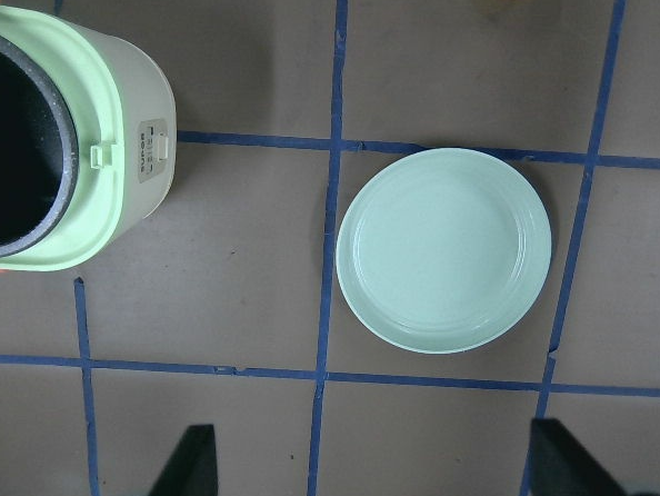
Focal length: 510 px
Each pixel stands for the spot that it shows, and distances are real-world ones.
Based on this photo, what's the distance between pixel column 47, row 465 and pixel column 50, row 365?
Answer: 5.0 in.
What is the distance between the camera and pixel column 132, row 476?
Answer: 22.6 in.
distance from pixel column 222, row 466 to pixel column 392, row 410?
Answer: 7.8 in.
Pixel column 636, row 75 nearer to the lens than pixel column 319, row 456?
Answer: Yes.
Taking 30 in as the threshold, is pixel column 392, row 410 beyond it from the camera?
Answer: No.
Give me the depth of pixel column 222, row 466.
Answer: 22.4 in.
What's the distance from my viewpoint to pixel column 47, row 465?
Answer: 22.6 in.
